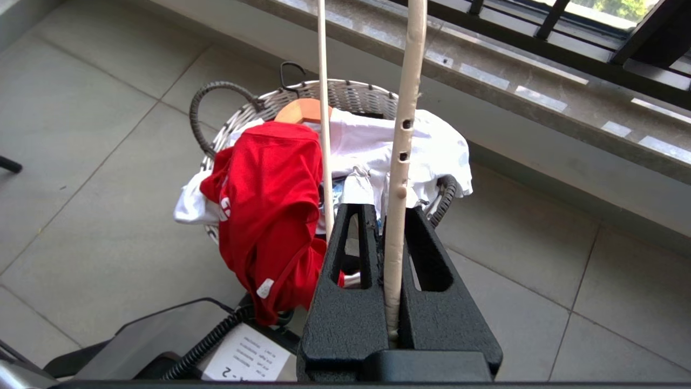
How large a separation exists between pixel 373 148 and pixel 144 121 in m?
0.779

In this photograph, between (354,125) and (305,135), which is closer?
(305,135)

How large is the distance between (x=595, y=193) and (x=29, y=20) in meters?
1.725

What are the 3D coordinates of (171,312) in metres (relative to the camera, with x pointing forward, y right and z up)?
(0.555, -0.281, -0.184)

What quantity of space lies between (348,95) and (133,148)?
0.693 m

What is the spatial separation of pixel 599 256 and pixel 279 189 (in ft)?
2.462

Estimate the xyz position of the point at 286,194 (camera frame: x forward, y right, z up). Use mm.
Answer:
(440, -77, 3)

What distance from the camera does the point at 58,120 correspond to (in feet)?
3.330

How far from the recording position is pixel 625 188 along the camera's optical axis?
0.698 metres

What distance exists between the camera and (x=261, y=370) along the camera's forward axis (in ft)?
1.678

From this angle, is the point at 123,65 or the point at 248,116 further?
the point at 123,65

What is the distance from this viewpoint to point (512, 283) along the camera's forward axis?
77.8 cm

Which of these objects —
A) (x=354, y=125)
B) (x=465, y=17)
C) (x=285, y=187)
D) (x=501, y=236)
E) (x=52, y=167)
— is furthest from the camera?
(x=52, y=167)

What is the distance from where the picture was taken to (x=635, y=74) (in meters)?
0.578

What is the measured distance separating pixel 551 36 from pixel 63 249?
1.169m

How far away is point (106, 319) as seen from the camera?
79.6 centimetres

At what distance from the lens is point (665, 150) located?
58.5 cm

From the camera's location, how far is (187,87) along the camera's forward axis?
1.030 metres

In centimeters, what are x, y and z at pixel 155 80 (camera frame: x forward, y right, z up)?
(104.7, -57.8, 34.9)

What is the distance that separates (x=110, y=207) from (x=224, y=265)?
0.358 meters

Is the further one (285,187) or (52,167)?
(52,167)

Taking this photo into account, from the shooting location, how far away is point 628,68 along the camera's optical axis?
58.2cm

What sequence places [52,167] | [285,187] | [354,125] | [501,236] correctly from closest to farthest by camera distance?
[285,187], [354,125], [501,236], [52,167]
